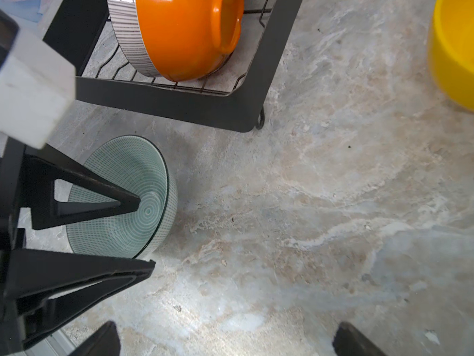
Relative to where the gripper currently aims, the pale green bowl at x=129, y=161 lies 0.103 m to the left and 0.021 m up.
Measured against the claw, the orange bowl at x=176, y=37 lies left.
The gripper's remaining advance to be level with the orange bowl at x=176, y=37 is 0.169 m.
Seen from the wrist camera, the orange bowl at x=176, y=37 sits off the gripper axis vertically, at 0.119 m up.
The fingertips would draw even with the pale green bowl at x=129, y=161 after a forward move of 0.163 m.
